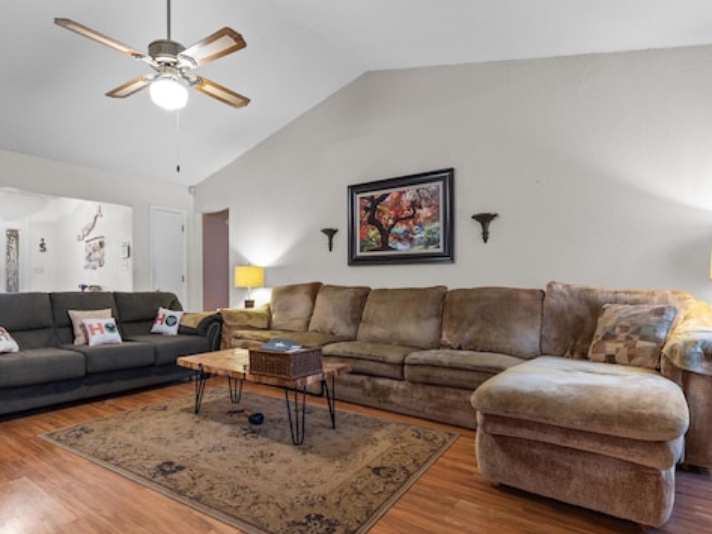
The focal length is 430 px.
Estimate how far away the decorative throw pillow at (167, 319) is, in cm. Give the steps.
Edges: (170, 309), (163, 335)
Physical size ≈ 27.9 cm
Apparent size = √((170 − 163)² + (335 − 309)²) = 27 px
Depth = focal length × physical size ÷ apparent size = 430 × 27.9 ÷ 27 = 444.3 cm
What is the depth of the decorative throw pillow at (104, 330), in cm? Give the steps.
Edges: (83, 332), (119, 332)
Physical size ≈ 32.4 cm
Apparent size = 119 − 83 = 36 px
Depth = focal length × physical size ÷ apparent size = 430 × 32.4 ÷ 36 = 387.0 cm
